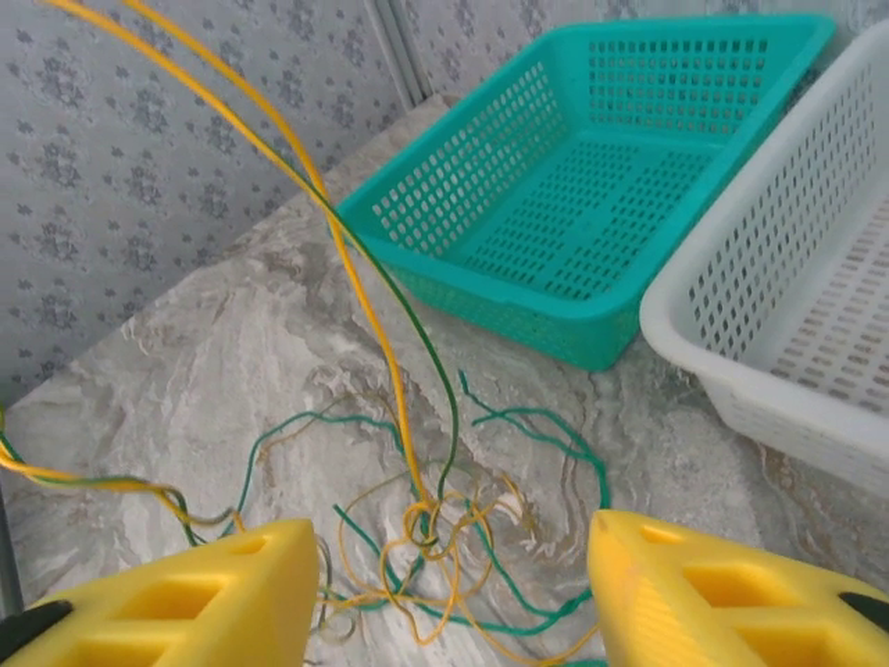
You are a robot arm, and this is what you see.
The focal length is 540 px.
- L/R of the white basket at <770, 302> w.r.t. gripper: right
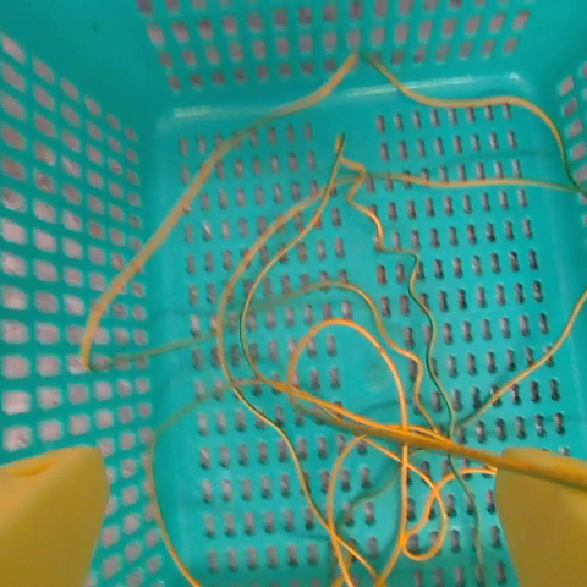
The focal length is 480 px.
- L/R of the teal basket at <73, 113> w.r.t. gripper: left
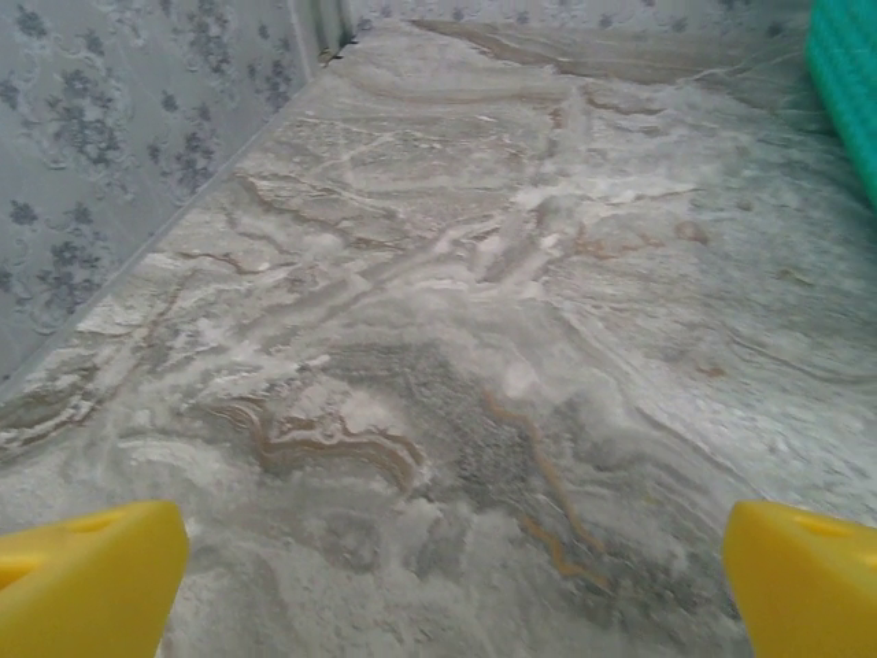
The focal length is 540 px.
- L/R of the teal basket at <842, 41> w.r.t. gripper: right
